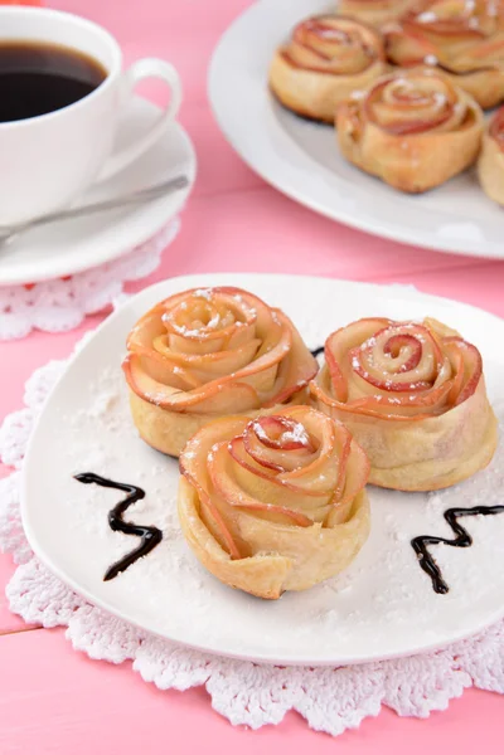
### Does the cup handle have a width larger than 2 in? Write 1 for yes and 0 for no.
0

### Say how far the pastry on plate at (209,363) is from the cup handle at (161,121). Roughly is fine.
8 in

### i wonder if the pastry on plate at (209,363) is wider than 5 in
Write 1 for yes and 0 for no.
0

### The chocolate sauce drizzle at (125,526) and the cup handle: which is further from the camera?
the cup handle

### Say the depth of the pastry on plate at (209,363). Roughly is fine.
21 in

